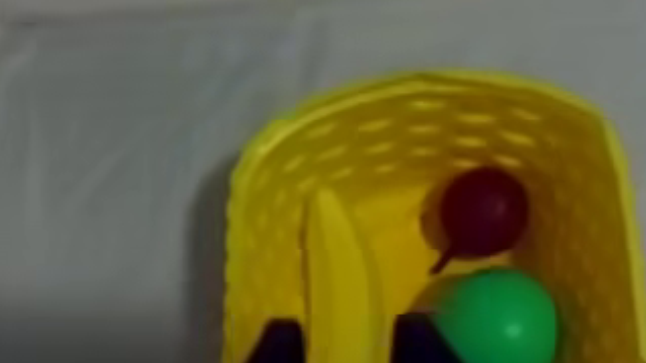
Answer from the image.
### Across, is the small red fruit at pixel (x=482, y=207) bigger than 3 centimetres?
Yes

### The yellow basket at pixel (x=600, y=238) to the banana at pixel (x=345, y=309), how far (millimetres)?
144 millimetres

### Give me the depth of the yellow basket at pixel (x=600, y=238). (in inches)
14.6 inches

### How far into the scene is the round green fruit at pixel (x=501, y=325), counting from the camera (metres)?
0.369 metres

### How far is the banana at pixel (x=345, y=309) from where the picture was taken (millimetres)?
425 millimetres

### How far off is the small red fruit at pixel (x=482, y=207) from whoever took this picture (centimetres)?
41.5 centimetres

